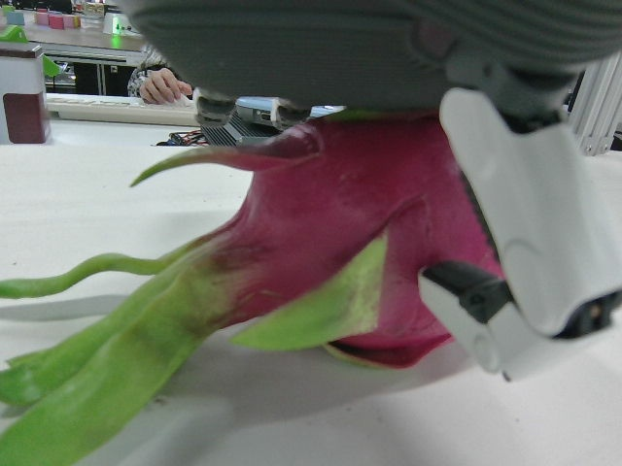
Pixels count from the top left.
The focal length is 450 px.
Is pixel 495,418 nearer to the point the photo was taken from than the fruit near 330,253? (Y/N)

N

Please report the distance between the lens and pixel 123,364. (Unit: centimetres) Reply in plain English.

Pixel 123,364 sits 12.9 centimetres from the camera.

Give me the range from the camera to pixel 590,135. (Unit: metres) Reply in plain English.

The z-distance from the camera to pixel 590,135 is 0.619 metres.

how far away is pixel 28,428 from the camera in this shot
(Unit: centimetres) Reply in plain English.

Pixel 28,428 sits 11.5 centimetres from the camera.

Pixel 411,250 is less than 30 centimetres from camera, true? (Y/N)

Y

